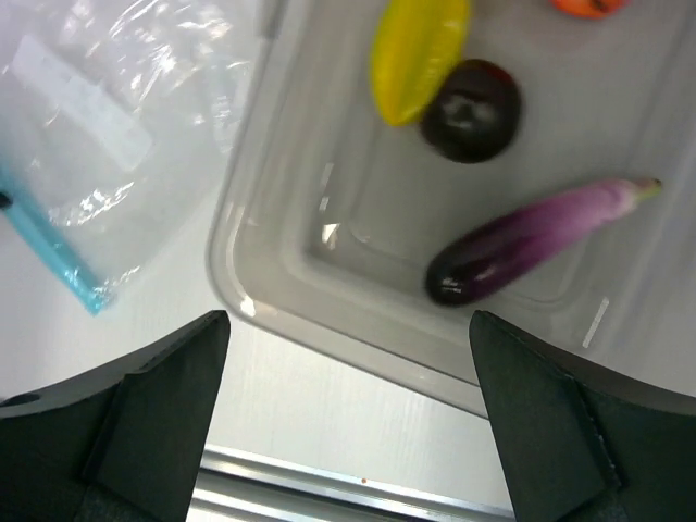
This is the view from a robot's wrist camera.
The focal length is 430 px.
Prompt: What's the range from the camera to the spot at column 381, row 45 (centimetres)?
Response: 28.2 centimetres.

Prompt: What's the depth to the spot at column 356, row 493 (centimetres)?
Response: 36.1 centimetres.

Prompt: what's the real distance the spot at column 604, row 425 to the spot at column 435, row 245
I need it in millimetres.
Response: 263 millimetres.

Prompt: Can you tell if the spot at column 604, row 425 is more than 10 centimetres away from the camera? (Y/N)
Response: N.

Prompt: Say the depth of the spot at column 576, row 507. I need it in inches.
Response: 3.2 inches.

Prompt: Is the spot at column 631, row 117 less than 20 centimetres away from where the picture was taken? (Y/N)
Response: N.

